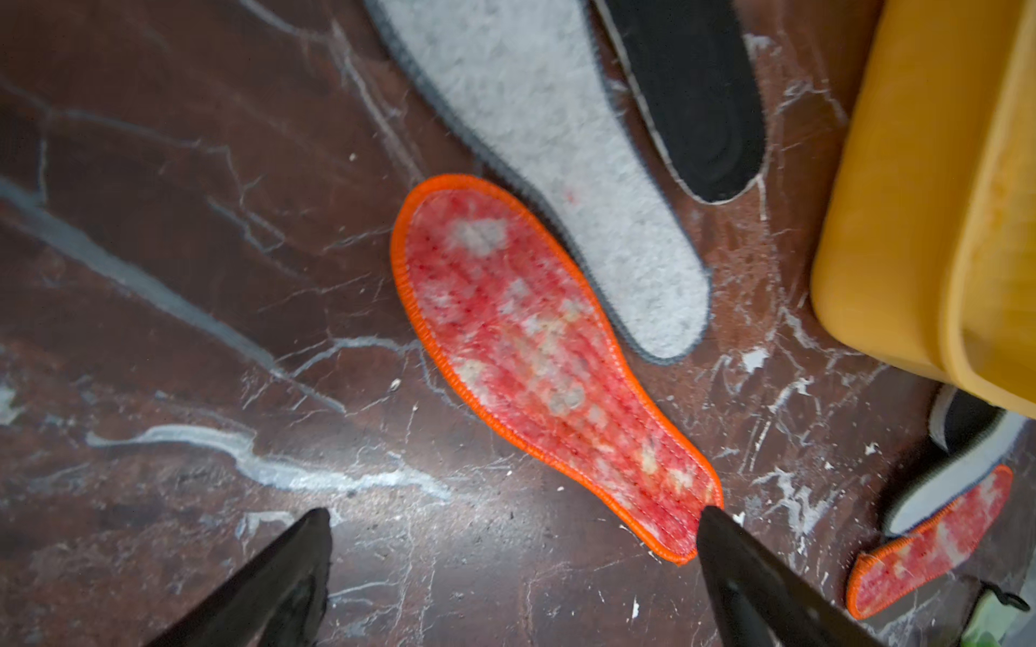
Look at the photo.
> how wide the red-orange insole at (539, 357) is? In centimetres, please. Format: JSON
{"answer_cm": 7.1}
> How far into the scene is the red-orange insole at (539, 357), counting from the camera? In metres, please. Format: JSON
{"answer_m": 0.163}
